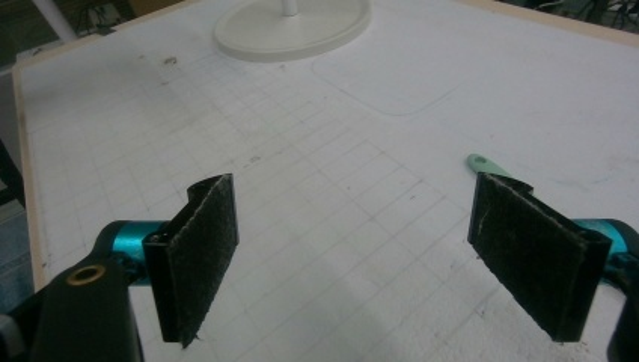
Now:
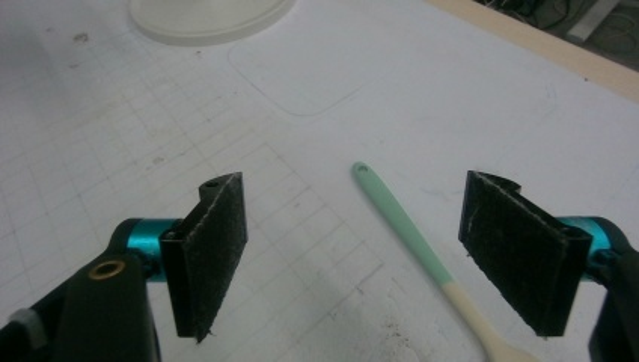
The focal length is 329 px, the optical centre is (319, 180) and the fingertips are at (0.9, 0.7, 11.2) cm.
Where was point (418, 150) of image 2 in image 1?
[536, 142]
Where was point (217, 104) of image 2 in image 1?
[308, 108]
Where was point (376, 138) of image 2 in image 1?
[485, 132]
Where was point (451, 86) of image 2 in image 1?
[555, 84]
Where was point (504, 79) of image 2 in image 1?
[614, 74]
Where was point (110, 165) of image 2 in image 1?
[207, 164]
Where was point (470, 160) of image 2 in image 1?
[601, 151]
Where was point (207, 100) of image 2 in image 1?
[297, 105]
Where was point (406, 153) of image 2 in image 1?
[523, 145]
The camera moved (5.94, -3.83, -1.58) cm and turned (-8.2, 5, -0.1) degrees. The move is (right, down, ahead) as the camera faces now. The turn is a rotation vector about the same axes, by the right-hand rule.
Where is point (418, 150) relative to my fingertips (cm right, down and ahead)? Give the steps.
Match in image 1: (536, 142)
Lens distortion: small
Corrected for the turn = (536, 142) rotated by (8.2, -5, 0.1) degrees = (502, 97)
Disparity in x = 502 - 418 = 84 px
Pixels from centre = 502 - 319 = 183 px
Depth = (focal length * move right - pixels from centre * move ahead) / disparity = (329 * 5.94 - 183 * (-1.58)) / 84 = (1954.26 - (-289.14)) / 84 = 2243.4 / 84 = 26.7 cm
Right of the camera = (x - centre x) * depth / focal length = (418 - 319) * 26.7 / 329 = 8.0 cm
Down from the camera = (y - centre y) * depth / focal length = (150 - 180) * 26.7 / 329 = -2.4 cm
Offset = (right, down, depth) - fingertips = (8.0, -2.4, 26.7) - (0.9, 0.7, 11.2) = (7.1, -3.1, 15.5) cm
Between the fingers? no
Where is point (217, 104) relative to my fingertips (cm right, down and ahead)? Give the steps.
Match in image 1: (308, 108)
Lens distortion: small
Corrected for the turn = (308, 108) rotated by (8.2, -5, 0.1) degrees = (278, 56)
Disparity in x = 278 - 217 = 61 px
Pixels from centre = 278 - 319 = -41 px
Depth = (focal length * move right - pixels from centre * move ahead) / disparity = (329 * 5.94 - (-41) * (-1.58)) / 61 = (1954.26 - 64.78) / 61 = 1889.48 / 61 = 31.0 cm
Right of the camera = (x - centre x) * depth / focal length = (217 - 319) * 31.0 / 329 = -9.6 cm
Down from the camera = (y - centre y) * depth / focal length = (104 - 180) * 31.0 / 329 = -7.2 cm
Offset = (right, down, depth) - fingertips = (-9.6, -7.2, 31.0) - (0.9, 0.7, 11.2) = (-10.5, -7.9, 19.8) cm
Between the fingers? no
